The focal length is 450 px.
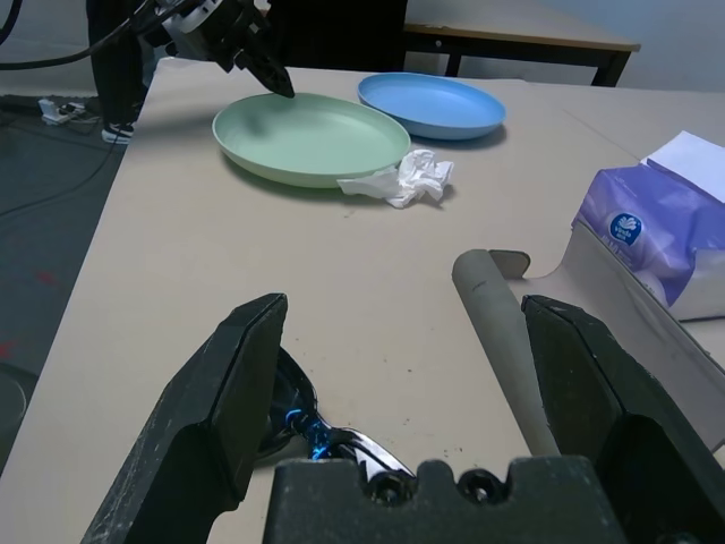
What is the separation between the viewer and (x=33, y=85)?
7.296 ft

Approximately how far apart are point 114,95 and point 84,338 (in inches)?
84.15

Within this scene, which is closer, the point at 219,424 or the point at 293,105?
the point at 219,424

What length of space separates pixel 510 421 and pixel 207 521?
184 millimetres

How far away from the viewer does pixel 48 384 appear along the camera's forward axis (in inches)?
8.15

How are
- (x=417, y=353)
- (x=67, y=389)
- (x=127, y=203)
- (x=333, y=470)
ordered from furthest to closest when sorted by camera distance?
(x=127, y=203) > (x=417, y=353) > (x=67, y=389) > (x=333, y=470)

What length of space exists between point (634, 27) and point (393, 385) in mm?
2110

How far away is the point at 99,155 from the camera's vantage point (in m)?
1.959

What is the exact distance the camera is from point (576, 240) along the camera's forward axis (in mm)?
305

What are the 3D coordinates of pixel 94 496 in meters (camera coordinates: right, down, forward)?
(-0.104, 0.090, 0.174)

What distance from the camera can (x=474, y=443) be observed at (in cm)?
21.7

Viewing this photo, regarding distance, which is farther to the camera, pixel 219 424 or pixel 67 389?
pixel 67 389

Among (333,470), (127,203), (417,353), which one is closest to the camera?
(333,470)

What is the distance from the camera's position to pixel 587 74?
1624 millimetres

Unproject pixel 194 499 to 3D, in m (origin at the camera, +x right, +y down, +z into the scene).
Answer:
(-0.029, 0.041, 0.078)

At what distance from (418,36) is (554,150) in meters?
0.713

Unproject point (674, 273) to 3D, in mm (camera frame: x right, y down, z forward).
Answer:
(209, 3, 294)

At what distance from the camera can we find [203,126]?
45.0 cm

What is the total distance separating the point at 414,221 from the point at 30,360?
1.183m

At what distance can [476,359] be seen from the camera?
10.23 inches

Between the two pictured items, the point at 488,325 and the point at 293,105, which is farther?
the point at 293,105

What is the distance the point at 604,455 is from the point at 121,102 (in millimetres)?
2351

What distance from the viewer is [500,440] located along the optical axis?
220 mm
